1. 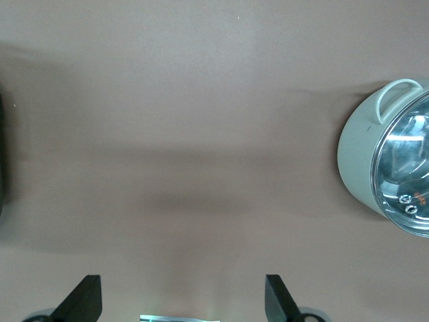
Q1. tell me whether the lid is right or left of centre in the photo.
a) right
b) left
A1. a) right

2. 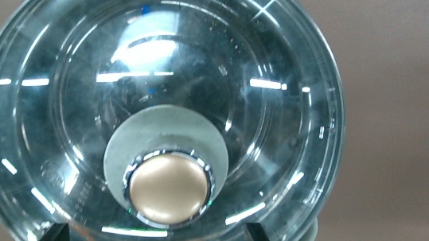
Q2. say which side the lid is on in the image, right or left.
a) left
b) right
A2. a) left

